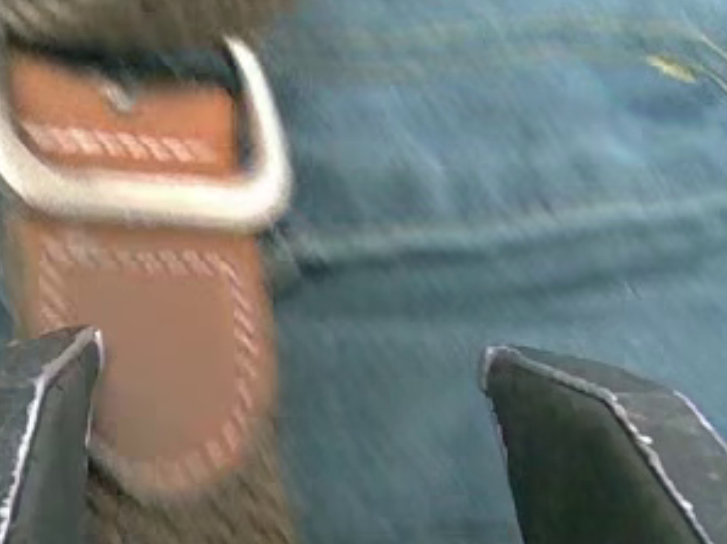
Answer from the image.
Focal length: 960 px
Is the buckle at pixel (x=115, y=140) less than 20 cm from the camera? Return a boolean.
True
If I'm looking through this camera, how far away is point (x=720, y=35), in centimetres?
20.1 cm
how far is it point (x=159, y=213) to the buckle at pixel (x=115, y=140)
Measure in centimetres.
1.0 cm
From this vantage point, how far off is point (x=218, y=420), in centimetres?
10.2 cm
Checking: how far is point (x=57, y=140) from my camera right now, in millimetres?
105 mm
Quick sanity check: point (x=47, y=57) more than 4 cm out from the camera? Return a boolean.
True
